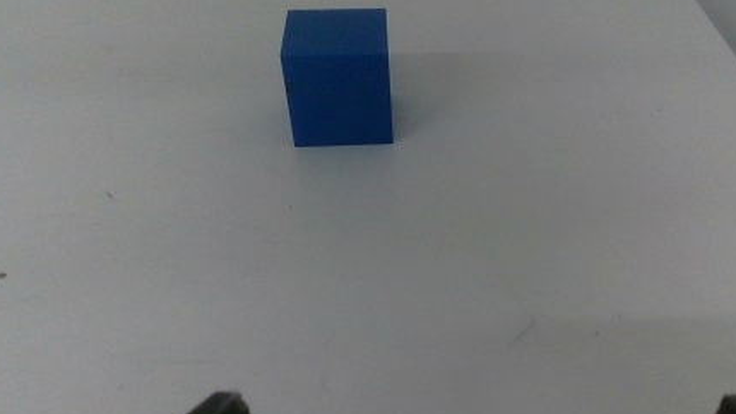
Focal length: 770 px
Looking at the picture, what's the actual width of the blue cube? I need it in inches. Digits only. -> 2.0
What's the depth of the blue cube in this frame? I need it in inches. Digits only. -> 14.5
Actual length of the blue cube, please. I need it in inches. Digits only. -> 2.8
